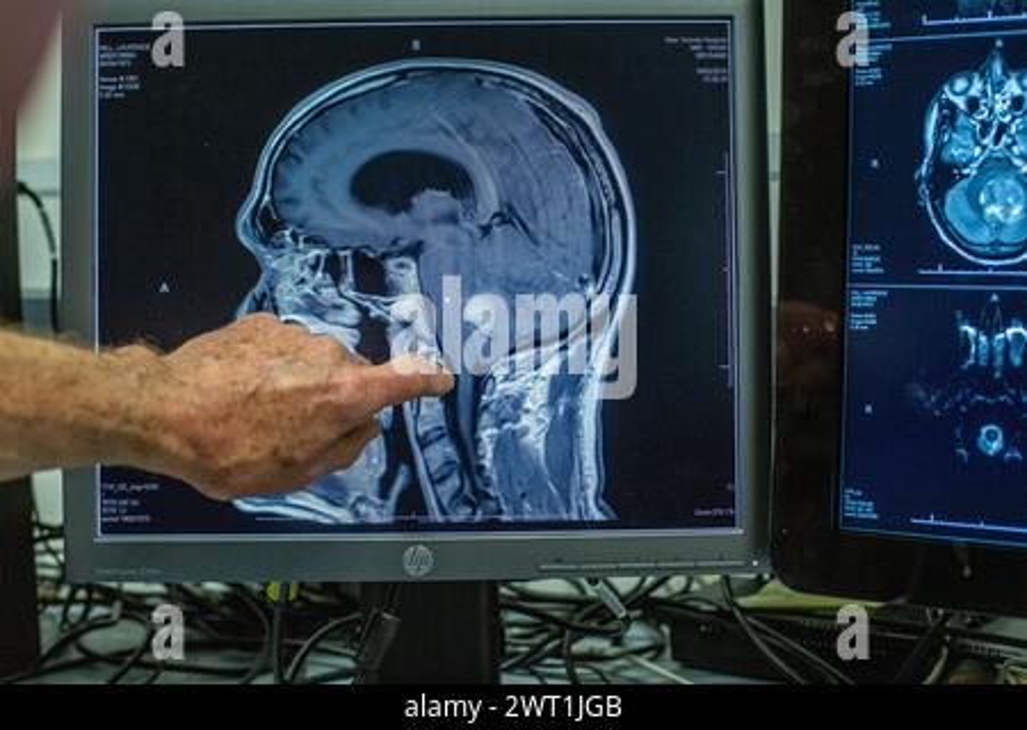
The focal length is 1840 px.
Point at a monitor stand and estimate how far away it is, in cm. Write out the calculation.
Pixel: (443, 635)
Opposite edges: (395, 637), (500, 633)
Span in pixels = √((500 − 395)² + (637 − 633)²) = 105 px
Real span ≈ 6.4 cm
Depth = focal length × real span / span in pixels = 1840 × 6.4 / 105 = 112.2 cm
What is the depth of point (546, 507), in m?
1.096
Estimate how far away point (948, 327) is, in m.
1.047
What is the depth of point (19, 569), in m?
1.221
